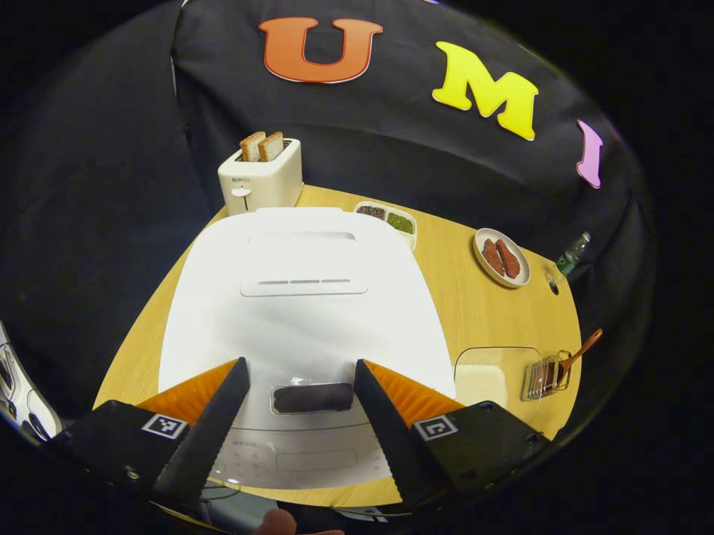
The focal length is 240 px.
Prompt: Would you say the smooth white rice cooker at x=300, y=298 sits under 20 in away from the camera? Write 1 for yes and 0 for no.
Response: 1

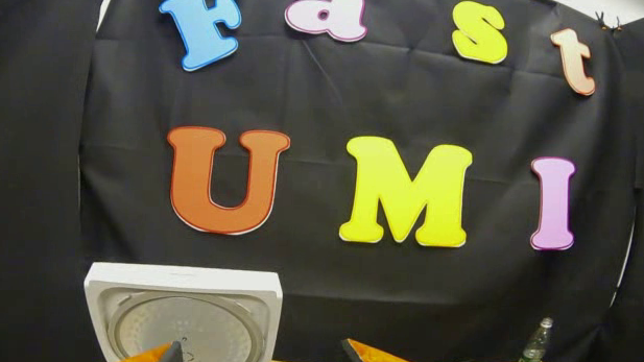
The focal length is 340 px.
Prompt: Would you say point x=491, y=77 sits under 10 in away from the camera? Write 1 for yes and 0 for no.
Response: 0

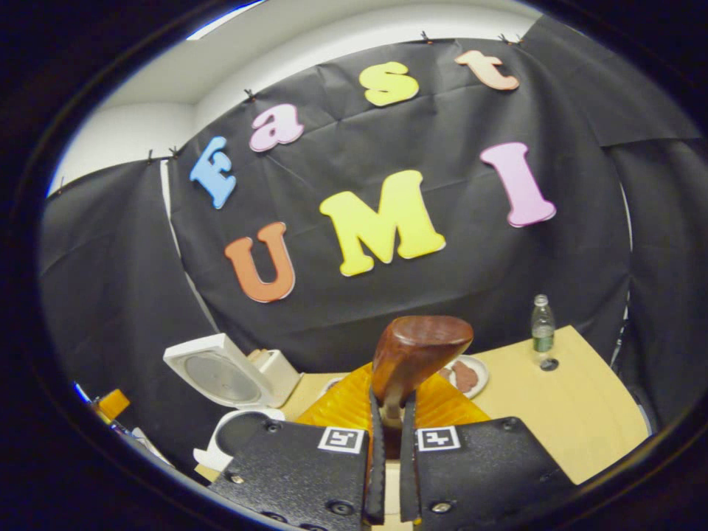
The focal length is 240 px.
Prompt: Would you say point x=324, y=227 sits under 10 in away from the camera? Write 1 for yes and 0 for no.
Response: 0

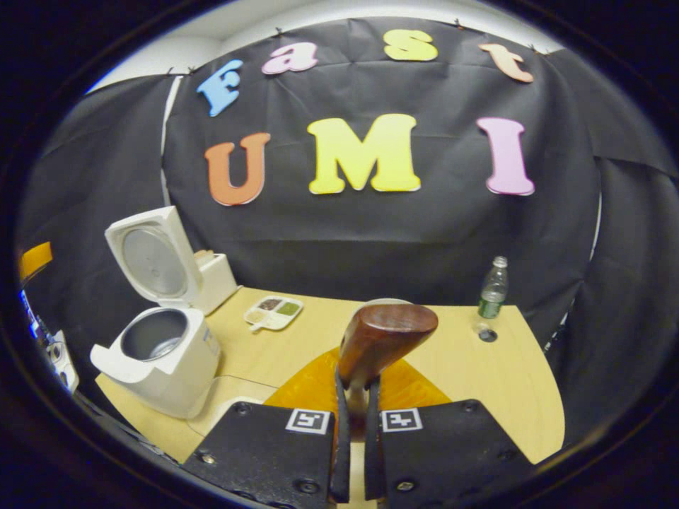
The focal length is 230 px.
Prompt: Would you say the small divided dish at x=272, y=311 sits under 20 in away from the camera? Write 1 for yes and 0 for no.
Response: 0

